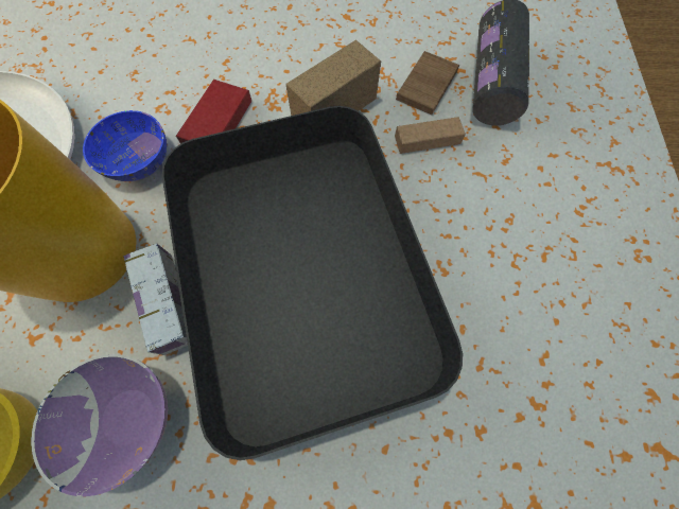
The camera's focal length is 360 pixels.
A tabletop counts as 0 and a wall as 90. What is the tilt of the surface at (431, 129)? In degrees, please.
0

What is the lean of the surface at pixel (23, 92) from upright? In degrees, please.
66

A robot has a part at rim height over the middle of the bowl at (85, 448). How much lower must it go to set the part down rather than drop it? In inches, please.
1.5

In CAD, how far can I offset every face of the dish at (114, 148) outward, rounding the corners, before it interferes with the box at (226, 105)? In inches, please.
0.4

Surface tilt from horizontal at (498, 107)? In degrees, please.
90

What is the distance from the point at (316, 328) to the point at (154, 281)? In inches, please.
5.6

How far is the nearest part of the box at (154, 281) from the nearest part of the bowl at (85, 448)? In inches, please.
0.3

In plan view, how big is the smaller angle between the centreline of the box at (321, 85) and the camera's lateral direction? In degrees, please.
41

